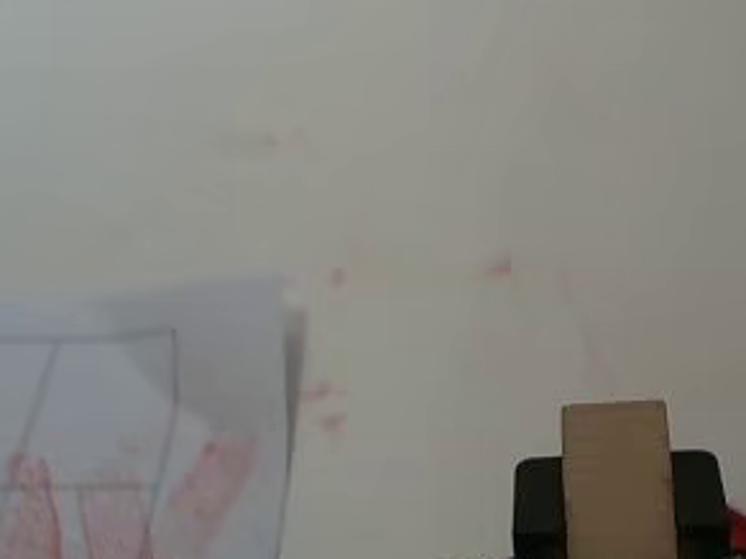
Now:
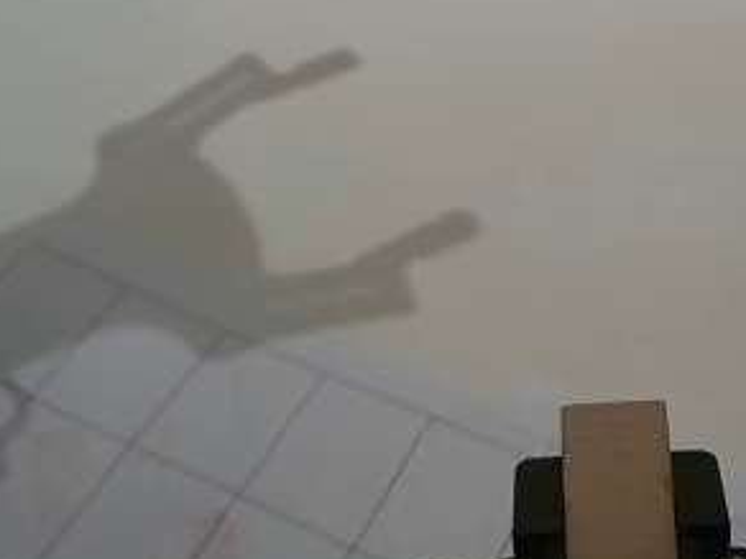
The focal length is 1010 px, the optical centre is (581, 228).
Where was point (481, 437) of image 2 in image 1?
out of view
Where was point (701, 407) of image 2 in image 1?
[65, 231]
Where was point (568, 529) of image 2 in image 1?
on the gripper
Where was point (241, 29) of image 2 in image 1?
out of view
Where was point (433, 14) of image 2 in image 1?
out of view
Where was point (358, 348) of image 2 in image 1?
out of view
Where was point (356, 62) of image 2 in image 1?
out of view
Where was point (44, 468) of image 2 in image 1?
out of view
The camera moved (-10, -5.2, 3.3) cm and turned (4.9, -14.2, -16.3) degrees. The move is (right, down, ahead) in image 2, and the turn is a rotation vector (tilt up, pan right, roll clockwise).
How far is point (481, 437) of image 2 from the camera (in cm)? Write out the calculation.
Same point in image 1: out of view, so can't triangulate
Depth ≈ 26.3 cm
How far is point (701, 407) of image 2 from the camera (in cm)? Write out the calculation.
Same point in image 1: (65, 231)
Lens distortion: small
With the camera's turn undone = (65, 231) rotated by (-4.9, 14.2, 16.3) degrees = (354, 214)
Disparity in x = 354 - 701 = -347 px
Pixels from centre = 354 - 581 = -227 px
Depth = (focal length * move right - pixels from centre * move ahead) / disparity = (1010 * (-10) - (-227) * 3.3) / (-347) = (-10100 - (-749.1)) / (-347) = -9350.9 / (-347) = 26.9 cm
